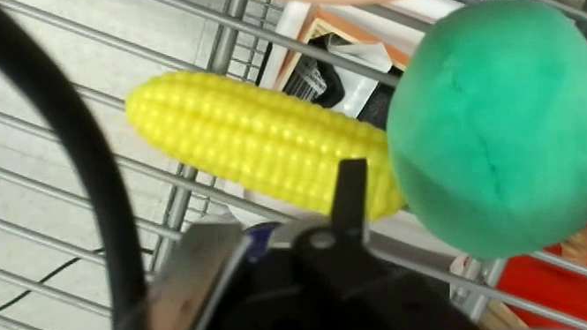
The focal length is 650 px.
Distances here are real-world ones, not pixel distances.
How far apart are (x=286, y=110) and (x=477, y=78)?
2.86 inches

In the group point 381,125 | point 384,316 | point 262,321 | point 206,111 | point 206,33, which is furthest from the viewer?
point 206,33

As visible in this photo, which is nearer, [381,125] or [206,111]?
[206,111]

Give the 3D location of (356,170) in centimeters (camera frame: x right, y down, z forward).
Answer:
(1.5, 0.1, 15.0)

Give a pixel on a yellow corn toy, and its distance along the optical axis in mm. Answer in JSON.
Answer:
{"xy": [260, 140], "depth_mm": 210}

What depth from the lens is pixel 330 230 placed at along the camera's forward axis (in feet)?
0.397

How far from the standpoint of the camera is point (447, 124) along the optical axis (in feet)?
0.538

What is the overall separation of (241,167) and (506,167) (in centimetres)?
8.7

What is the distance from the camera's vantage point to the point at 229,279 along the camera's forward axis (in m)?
0.109

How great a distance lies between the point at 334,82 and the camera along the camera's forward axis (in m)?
0.608

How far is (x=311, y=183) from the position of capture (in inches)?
8.19

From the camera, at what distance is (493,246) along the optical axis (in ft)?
0.560

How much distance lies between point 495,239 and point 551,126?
34mm

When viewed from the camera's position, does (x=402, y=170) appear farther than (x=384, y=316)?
Yes

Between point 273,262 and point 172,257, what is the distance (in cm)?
1.8

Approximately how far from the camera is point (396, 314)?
0.091m

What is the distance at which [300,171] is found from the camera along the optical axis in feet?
0.682

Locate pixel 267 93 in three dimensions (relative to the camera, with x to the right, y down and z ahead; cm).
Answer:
(-0.8, -2.4, 22.0)
